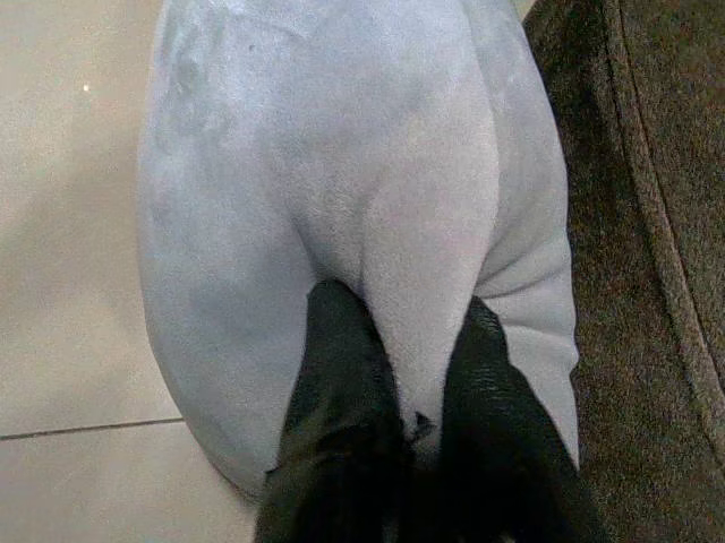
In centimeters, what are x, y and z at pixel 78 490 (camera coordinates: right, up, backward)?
(-22.5, -17.4, -36.4)

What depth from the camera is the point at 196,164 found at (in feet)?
0.359

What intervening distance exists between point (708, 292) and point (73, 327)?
45.0 cm

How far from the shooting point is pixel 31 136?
0.462 meters

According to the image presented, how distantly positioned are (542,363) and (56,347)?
428 mm

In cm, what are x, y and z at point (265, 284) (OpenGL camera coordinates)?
(-2.2, -0.4, -10.5)

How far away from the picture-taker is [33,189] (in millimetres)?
443

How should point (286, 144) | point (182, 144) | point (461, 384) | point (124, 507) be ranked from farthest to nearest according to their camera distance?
point (124, 507), point (182, 144), point (286, 144), point (461, 384)

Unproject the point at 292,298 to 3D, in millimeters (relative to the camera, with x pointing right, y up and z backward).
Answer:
(-16, -7, -103)

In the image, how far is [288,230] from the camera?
9.3 cm

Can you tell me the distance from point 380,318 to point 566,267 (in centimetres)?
6.6

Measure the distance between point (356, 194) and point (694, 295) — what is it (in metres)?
0.110

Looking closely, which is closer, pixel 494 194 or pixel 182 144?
pixel 494 194

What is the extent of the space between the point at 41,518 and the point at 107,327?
15.0 cm

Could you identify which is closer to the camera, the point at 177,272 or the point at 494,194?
the point at 494,194

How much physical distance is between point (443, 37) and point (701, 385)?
0.389 feet

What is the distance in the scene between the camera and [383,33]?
0.081m

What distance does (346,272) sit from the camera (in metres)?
0.081

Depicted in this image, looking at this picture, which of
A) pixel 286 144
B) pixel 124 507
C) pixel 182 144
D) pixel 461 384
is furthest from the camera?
pixel 124 507

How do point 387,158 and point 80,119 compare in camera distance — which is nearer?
point 387,158

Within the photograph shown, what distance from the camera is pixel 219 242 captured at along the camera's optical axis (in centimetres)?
10.7

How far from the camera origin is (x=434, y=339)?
0.066m

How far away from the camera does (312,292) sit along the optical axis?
0.090m
